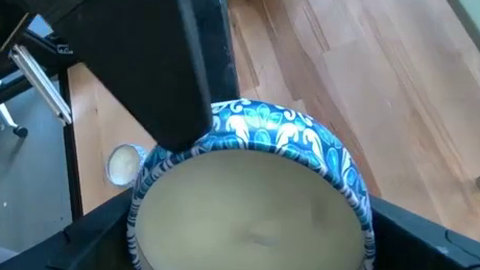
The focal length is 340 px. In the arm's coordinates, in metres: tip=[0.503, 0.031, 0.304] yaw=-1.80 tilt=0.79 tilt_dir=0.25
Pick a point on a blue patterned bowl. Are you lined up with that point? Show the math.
Blue patterned bowl: at (249, 220)
Going straight down, the gripper lands at: (250, 200)
Gap right in the picture ≈ 0.005 m
Gap up in the picture ≈ -0.007 m
Picture right, in the arm's axes = (cos(yaw), sin(yaw)) = (cos(-1.80), sin(-1.80)) = (-0.227, -0.974)
Picture up, in the arm's axes = (-sin(yaw), cos(yaw)) = (0.974, -0.227)
Move = gap right · picture right + gap up · picture up = 0.005 · (-0.227, -0.974) + (-0.007) · (0.974, -0.227) = (-0.008, -0.003) m
New position = tip + move = (0.503, 0.031) + (-0.008, -0.003) = (0.495, 0.028) m
Distance to move = √((-0.008)² + (-0.003)²) = 0.009 m
Lined up (within 0.02 m)? 0.009 < 0.02, so yes
